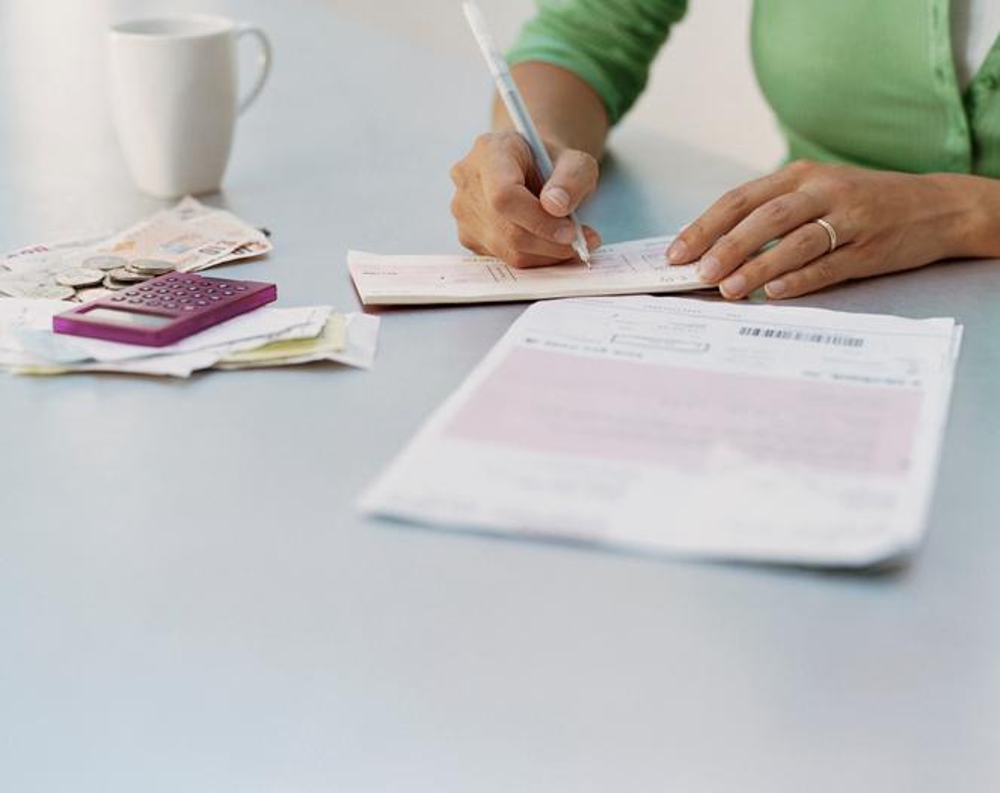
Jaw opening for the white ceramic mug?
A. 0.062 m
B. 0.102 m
B. 0.102 m
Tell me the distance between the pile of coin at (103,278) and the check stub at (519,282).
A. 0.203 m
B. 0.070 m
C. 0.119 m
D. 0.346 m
A. 0.203 m
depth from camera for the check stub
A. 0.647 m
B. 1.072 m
B. 1.072 m
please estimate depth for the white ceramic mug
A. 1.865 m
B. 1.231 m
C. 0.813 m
B. 1.231 m
